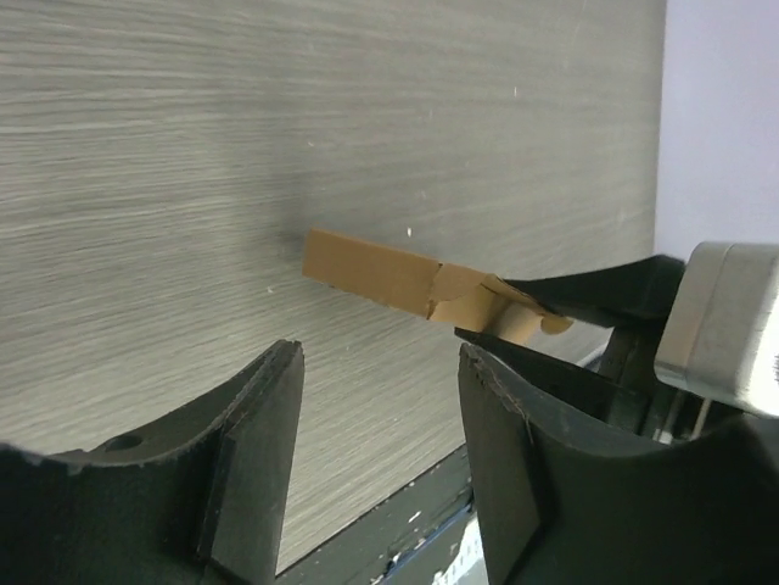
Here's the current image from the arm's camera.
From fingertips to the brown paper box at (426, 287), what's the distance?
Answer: 6.2 centimeters
